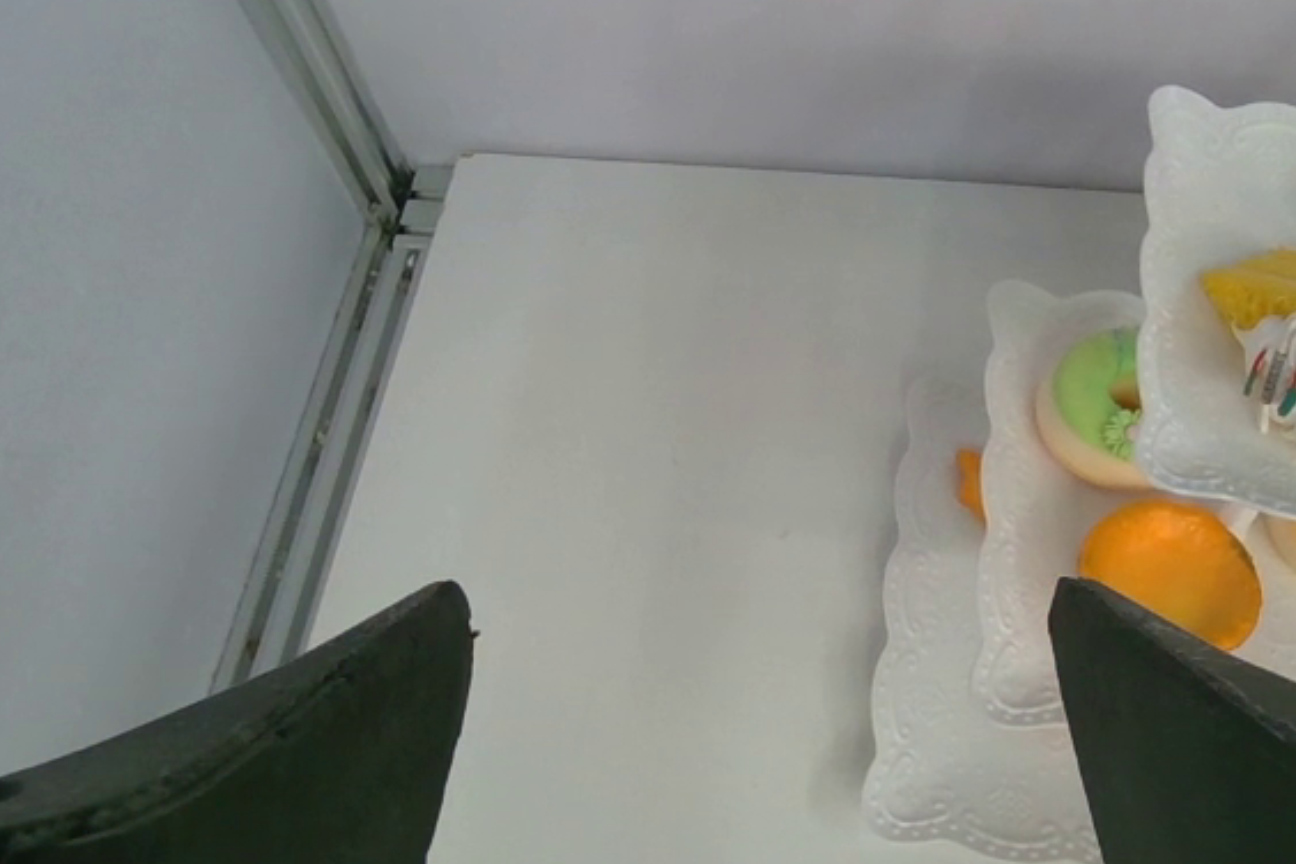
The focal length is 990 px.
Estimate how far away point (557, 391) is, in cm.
56.8
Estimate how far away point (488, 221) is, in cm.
62.3
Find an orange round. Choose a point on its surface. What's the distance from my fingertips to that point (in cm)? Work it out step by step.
Where the fingertips would meet: at (762, 601), depth ≈ 14.9 cm
Orange round: at (1163, 554), depth ≈ 35.0 cm
Ahead = object depth − fingertip depth = 35.0 − 14.9 = 20.1 cm
Right of the fingertips ≈ 14.1 cm
Down from the fingertips ≈ 0.8 cm
Distance = √(ahead² + right² + down²) = √(20.1² + 14.1² + 0.8²) = 24.6 cm
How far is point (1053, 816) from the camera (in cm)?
45.4
